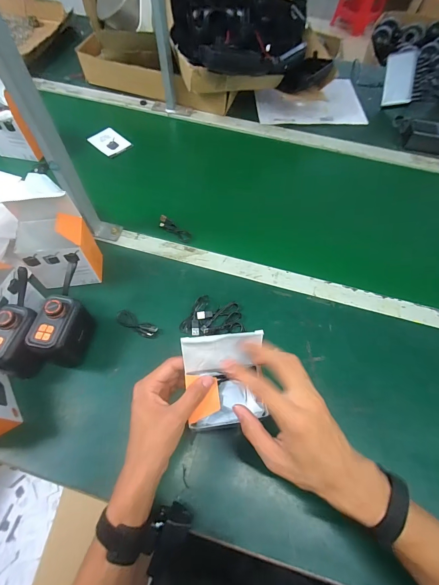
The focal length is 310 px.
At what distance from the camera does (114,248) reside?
606 millimetres

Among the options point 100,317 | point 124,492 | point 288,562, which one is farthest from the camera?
point 100,317

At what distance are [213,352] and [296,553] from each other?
279mm

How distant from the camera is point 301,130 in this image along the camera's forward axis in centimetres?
82.6

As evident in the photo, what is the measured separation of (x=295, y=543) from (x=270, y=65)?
893mm

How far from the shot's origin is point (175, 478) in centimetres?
42.1

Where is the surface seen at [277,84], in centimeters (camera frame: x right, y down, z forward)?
(13.8, -50.0, 73.4)

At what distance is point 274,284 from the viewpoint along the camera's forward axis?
1.914 ft

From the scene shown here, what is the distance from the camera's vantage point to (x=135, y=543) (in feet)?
1.061

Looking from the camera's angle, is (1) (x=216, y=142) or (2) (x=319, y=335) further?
(1) (x=216, y=142)

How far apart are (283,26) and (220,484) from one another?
41.30 inches

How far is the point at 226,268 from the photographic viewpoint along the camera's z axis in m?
0.591

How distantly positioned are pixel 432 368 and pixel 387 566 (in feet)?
1.009

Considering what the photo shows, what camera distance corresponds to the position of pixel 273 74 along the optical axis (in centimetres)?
71.3

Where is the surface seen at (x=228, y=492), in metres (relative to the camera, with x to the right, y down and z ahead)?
(0.012, 0.272, 0.418)

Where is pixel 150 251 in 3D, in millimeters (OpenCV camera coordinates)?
(-137, -82, 607)

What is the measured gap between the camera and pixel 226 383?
39.0 centimetres

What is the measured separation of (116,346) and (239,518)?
0.307 metres

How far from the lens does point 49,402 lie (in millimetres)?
463

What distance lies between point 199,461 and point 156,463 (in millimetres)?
124

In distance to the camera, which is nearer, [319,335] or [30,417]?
[30,417]

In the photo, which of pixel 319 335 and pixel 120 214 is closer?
pixel 319 335

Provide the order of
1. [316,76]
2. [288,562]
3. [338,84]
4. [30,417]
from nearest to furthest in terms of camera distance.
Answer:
1. [288,562]
2. [30,417]
3. [316,76]
4. [338,84]
